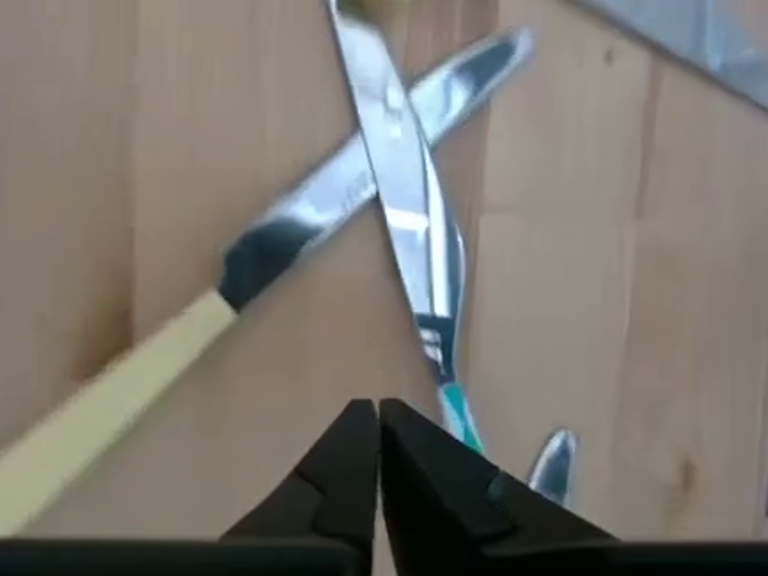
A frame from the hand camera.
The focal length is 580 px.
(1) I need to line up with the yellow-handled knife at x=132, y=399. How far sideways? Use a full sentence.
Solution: The horizontal offset in the image from the tool tip to the yellow-handled knife at x=132, y=399 is 0.063 meters left.
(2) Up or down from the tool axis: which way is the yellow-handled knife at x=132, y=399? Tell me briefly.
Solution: Shift down.
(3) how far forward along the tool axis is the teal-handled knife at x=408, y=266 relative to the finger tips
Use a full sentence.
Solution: In the gripper's forward direction, the gap from the tips to the teal-handled knife at x=408, y=266 measures 0.059 meters.
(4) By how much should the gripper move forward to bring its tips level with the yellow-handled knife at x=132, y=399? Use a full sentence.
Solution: In the pointing direction, the distance still to close between the jaws and the yellow-handled knife at x=132, y=399 is 0.045 meters.
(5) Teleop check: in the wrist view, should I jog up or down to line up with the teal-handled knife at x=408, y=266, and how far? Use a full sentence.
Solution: The up/down move of the end effector in its own frame that lines it up with the teal-handled knife at x=408, y=266 is 0.014 meters up.
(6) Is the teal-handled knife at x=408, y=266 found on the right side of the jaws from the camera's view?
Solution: yes
